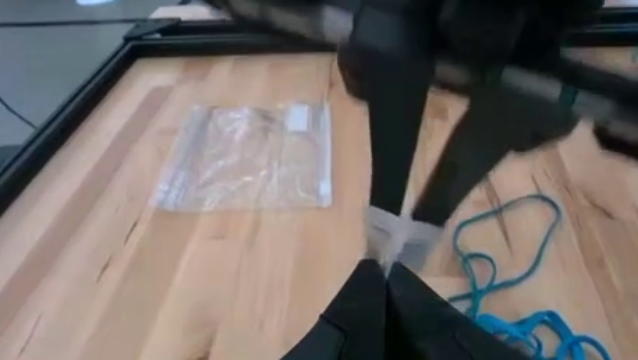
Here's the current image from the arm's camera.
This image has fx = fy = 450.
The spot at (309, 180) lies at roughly 40.1 centimetres from the camera.
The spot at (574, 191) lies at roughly 36.0 centimetres from the camera.
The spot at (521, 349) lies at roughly 25.9 centimetres from the camera.
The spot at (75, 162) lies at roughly 46.0 centimetres from the camera.
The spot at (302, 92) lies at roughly 51.9 centimetres from the camera.
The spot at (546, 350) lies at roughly 25.9 centimetres from the camera.
